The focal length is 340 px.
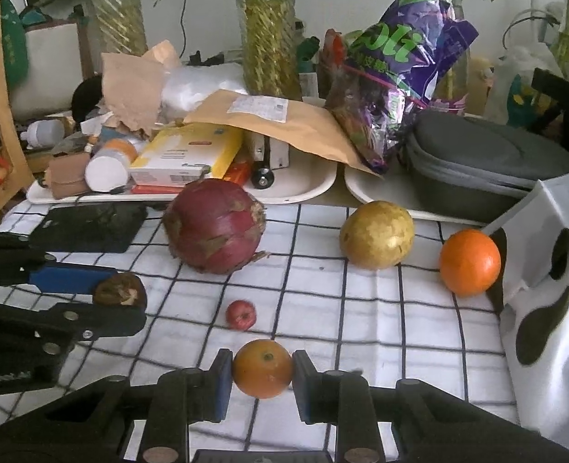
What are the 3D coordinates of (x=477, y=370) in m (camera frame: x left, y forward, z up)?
(-0.136, 0.197, -0.091)

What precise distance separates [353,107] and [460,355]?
261 mm

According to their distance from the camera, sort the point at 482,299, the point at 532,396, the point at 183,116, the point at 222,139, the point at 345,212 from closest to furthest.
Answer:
the point at 532,396, the point at 482,299, the point at 345,212, the point at 222,139, the point at 183,116

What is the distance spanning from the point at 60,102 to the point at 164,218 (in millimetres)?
822

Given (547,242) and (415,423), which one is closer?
(415,423)

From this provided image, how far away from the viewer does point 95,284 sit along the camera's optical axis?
178mm

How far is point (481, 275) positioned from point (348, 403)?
19.6cm

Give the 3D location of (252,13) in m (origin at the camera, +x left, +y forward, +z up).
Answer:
(0.034, 0.366, 0.275)

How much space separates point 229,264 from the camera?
0.821ft

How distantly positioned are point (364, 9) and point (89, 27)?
2.616 feet

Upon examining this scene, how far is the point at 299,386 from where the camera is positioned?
0.105m

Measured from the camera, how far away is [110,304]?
16.3 centimetres

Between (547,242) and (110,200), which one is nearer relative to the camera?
(547,242)

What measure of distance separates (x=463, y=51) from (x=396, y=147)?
15.0cm

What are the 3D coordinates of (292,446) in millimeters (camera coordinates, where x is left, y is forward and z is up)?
(-6, 170, -123)

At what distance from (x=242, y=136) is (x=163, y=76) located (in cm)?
15.8

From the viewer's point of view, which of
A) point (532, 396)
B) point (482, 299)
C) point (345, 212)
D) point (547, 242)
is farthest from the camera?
point (345, 212)

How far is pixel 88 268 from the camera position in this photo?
0.178 meters

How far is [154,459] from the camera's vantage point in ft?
0.161

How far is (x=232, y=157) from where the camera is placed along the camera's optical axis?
390 millimetres

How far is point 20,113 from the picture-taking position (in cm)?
71.1

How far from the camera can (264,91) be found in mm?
420
